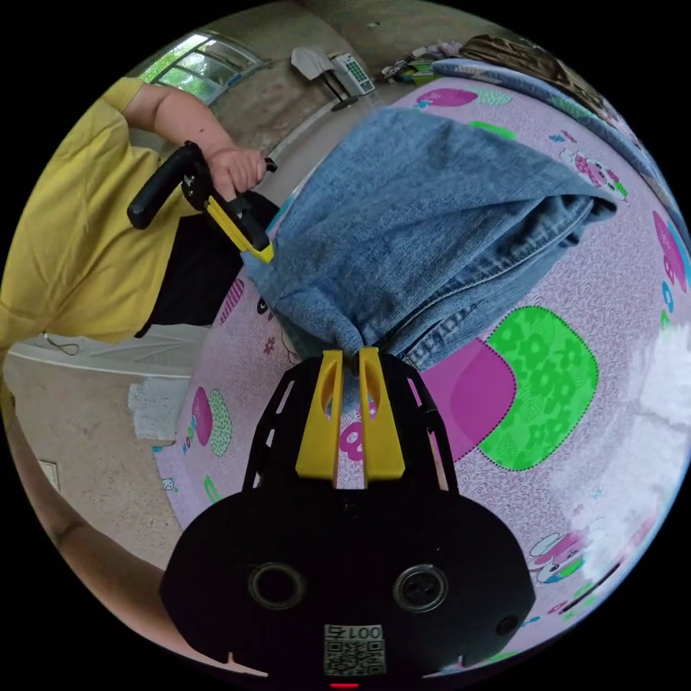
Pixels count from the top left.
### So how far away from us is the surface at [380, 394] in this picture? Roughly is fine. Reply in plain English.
Measured from the camera, the surface at [380, 394] is 3in away.

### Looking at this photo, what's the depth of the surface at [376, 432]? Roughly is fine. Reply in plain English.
Relative to the camera, the surface at [376, 432] sits at a depth of 3in.

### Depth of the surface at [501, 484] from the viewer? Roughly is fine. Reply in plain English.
The distance between the lens and the surface at [501, 484] is 6in.

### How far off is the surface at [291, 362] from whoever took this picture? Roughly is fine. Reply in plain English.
Seen from the camera, the surface at [291, 362] lies at a depth of 10in.

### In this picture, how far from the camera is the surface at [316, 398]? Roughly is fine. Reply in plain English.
The camera is separated from the surface at [316, 398] by 3in.

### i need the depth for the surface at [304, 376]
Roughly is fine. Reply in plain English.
In camera coordinates, the surface at [304, 376] has a depth of 4in.

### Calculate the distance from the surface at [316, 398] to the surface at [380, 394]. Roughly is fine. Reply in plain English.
In the real scene, the surface at [316, 398] and the surface at [380, 394] are separated by 1in, point to point.

